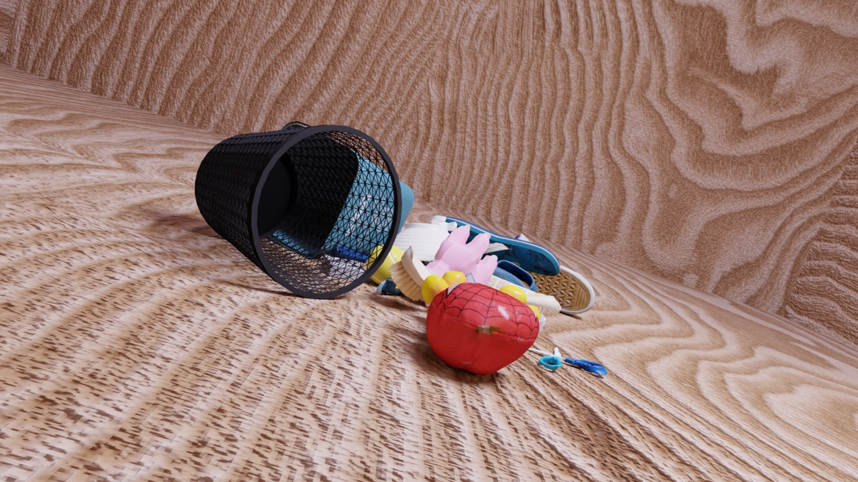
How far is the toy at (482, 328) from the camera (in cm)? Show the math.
Edges: (425, 327), (540, 327)
Real size ≈ 13.6 cm
Size in the image = 540 - 425 = 115 px
Focal length ≈ 620 px
Depth = focal length * real size / size in the image = 620 * 13.6 / 115 = 73.3 cm
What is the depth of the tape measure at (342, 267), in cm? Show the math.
Edges: (319, 264), (364, 273)
Real size ≈ 7.1 cm
Size in the image = sqrt((364 - 319)^2 + (273 - 264)^2) = 46 px
Depth = focal length * real size / size in the image = 620 * 7.1 / 46 = 95.7 cm
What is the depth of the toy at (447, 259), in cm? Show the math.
Edges: (409, 272), (493, 272)
Real size ≈ 13.2 cm
Size in the image = 493 - 409 = 84 px
Depth = focal length * real size / size in the image = 620 * 13.2 / 84 = 97.4 cm
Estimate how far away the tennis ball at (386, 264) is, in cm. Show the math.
Edges: (394, 245), (373, 281)
Real size ≈ 6.6 cm
Size in the image = sqrt((394 - 373)^2 + (281 - 245)^2) = 42 px
Depth = focal length * real size / size in the image = 620 * 6.6 / 42 = 97.4 cm
